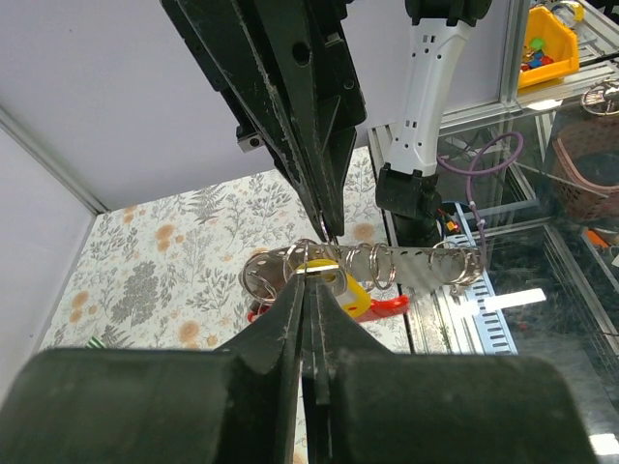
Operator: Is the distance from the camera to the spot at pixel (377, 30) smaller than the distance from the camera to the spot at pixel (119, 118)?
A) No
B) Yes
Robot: B
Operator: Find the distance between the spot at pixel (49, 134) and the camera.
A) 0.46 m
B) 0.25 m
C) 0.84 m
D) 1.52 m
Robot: C
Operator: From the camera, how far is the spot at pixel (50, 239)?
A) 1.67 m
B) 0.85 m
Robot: B
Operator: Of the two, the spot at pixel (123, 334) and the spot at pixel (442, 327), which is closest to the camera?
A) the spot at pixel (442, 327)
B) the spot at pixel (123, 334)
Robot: A
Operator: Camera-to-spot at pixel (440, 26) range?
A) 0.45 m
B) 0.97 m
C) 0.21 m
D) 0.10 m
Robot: A
